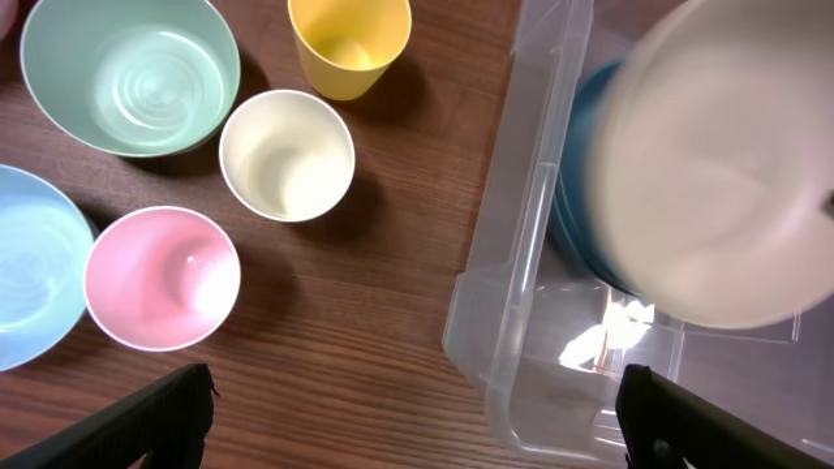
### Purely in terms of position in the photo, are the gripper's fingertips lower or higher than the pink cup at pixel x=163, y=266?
In the photo, the gripper's fingertips appear lower than the pink cup at pixel x=163, y=266.

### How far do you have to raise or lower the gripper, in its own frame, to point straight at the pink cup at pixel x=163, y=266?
For the arm to point straight at the pink cup at pixel x=163, y=266, its up/down shift in the tool frame is 7.6 centimeters down.

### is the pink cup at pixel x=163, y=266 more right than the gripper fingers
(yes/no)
no

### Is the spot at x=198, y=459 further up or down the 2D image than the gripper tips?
In the 2D image, the spot at x=198, y=459 appears further down.

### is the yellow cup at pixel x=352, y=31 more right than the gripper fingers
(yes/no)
no

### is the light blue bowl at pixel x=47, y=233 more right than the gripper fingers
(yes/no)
no

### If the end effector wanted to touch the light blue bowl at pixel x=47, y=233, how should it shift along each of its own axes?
You'd move 25.0 centimeters to the left, 5.1 centimeters down and 18.2 centimeters forward.

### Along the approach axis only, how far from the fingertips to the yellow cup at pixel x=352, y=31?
29.8 centimeters ahead.

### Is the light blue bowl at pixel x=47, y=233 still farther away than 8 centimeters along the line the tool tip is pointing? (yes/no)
yes

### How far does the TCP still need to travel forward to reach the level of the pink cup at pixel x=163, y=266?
18.2 centimeters more.

